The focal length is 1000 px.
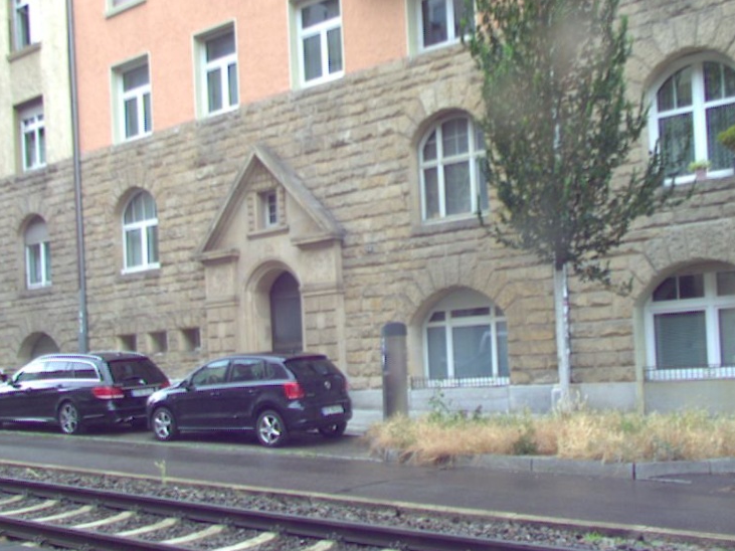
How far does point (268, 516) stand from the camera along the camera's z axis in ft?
27.9

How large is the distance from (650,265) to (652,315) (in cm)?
95

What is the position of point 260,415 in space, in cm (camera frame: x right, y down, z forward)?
(-169, 216, 1574)

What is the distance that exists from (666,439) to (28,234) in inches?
831

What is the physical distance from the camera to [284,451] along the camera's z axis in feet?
50.0

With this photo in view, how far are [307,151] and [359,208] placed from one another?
1.89 m

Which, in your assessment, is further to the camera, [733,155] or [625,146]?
[733,155]

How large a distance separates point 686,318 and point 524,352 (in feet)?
9.11

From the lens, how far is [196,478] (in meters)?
12.2

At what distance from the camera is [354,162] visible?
20.4 m

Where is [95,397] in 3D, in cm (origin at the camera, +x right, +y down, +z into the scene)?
(-493, 215, 1783)

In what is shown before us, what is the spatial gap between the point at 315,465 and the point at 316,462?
31 cm

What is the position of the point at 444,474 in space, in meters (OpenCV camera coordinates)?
(1.00, 2.48, 12.79)

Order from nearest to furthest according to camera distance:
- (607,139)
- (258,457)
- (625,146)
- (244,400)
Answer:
(607,139), (625,146), (258,457), (244,400)

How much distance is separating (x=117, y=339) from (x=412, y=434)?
13.4 metres

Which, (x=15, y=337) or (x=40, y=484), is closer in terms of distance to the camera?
(x=40, y=484)

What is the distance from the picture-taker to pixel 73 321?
86.2 feet

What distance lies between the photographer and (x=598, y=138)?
537 inches

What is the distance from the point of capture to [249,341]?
2214cm

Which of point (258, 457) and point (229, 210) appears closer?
point (258, 457)

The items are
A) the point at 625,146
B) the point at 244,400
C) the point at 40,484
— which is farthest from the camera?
the point at 244,400

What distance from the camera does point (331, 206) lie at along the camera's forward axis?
20.7 metres

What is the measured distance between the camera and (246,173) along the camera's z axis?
21876mm
